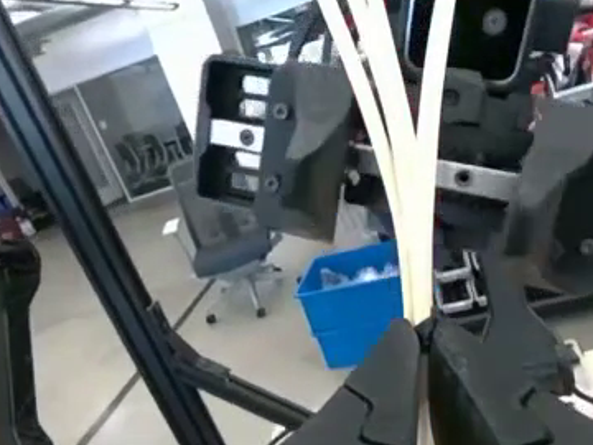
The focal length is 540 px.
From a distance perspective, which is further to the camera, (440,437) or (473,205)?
(473,205)

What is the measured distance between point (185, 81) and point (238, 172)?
16.170ft

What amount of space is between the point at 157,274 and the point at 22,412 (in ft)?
13.93

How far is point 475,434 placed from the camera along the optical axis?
0.216 feet

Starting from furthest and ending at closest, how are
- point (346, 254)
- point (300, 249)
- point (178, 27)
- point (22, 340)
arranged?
point (178, 27), point (300, 249), point (346, 254), point (22, 340)

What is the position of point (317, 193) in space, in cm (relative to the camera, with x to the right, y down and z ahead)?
(0.7, -0.9, 16.7)

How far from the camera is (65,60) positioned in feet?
16.44

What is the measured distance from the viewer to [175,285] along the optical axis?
4398mm

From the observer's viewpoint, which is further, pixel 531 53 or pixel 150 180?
pixel 150 180

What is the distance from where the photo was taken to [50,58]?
502.8cm

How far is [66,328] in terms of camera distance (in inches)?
171.29

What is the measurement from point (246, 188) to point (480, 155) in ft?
0.29

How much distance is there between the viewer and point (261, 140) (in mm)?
199

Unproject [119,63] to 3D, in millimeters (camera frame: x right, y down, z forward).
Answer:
(-1522, -1382, 4953)

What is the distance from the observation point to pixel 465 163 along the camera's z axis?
17.7cm

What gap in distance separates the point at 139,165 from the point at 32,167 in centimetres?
482.1

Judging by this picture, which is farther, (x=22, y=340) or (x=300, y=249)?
(x=300, y=249)

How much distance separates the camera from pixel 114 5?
15.825ft

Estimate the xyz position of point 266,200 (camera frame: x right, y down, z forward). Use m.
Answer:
(-0.010, -0.007, 0.184)

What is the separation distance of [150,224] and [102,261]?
4.90 m

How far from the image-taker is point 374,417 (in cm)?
6.2

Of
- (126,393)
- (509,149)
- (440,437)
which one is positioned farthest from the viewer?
(126,393)

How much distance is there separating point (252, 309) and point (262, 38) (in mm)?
2472
